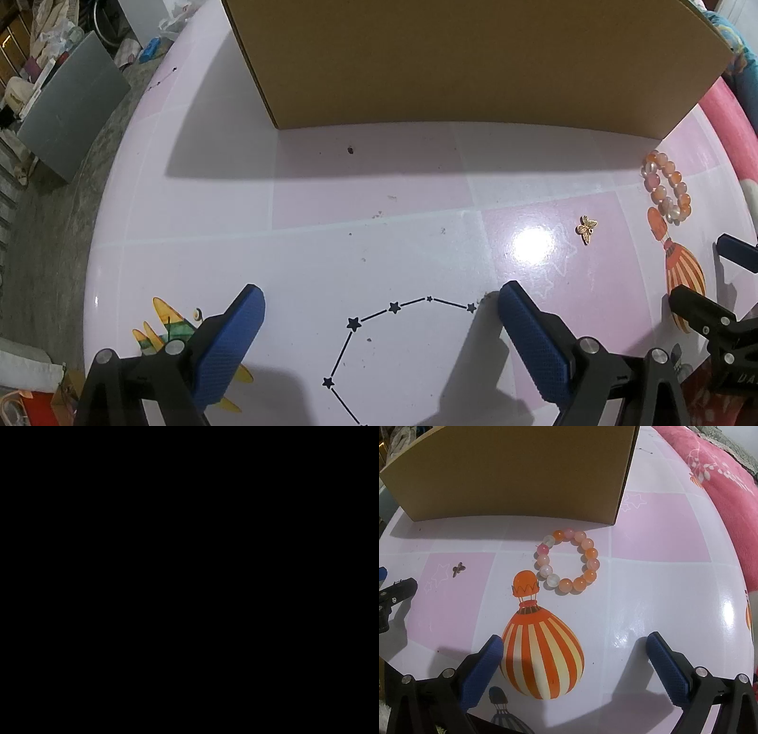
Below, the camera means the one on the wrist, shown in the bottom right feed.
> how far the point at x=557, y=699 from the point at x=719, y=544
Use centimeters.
20.9
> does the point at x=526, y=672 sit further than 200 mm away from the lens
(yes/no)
no
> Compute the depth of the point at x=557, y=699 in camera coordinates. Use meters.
0.094
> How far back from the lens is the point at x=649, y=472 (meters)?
0.183
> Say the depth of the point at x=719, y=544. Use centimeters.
13.3
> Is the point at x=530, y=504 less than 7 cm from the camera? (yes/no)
no
